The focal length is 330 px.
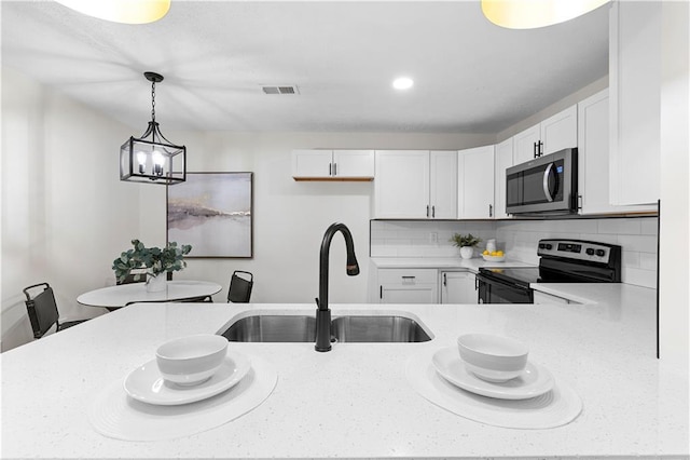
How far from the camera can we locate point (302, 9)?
1.72 meters

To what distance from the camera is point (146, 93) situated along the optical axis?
2.80m

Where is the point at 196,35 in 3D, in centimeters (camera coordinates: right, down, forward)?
(-88, -116, 194)

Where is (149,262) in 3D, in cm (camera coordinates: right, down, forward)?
(-158, 26, 264)

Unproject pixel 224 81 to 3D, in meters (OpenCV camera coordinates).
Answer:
(-0.94, -1.16, 2.56)

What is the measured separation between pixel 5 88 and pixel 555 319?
369 cm

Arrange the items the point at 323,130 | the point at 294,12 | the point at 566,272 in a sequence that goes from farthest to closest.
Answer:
the point at 323,130 > the point at 566,272 > the point at 294,12

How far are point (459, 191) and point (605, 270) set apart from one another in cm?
160

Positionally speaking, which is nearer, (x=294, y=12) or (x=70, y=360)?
(x=70, y=360)

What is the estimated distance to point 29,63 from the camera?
2.32 metres

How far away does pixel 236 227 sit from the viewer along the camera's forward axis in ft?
13.0

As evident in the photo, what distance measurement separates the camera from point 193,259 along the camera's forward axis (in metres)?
3.97

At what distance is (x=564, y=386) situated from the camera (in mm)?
742

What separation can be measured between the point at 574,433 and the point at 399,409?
31 centimetres

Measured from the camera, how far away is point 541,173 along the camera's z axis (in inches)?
95.3

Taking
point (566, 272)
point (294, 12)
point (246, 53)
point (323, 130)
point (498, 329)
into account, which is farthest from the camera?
point (323, 130)

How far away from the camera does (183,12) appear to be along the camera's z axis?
1.75 metres

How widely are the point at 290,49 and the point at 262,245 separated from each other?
242 centimetres

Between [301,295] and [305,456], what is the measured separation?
11.5 ft

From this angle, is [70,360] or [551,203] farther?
[551,203]

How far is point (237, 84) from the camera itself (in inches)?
103

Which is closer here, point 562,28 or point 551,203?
point 562,28

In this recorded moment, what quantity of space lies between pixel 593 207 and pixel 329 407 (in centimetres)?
218
